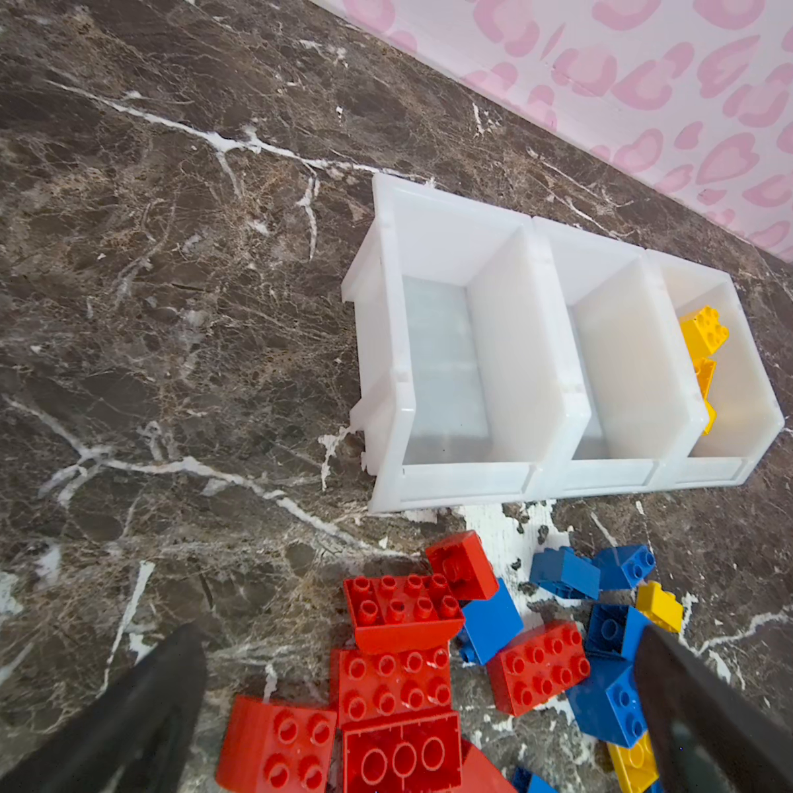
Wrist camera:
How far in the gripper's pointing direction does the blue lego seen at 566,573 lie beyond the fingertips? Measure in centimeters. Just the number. 14.5
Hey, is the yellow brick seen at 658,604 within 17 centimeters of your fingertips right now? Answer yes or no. no
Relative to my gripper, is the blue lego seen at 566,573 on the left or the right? right
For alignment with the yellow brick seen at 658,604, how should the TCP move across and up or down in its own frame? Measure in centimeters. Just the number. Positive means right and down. [18.2, 19.5]
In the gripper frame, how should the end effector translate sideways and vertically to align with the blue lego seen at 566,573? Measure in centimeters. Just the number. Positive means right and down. [9.6, 13.9]
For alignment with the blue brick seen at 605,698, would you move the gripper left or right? right
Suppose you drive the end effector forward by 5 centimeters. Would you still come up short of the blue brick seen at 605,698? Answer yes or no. yes
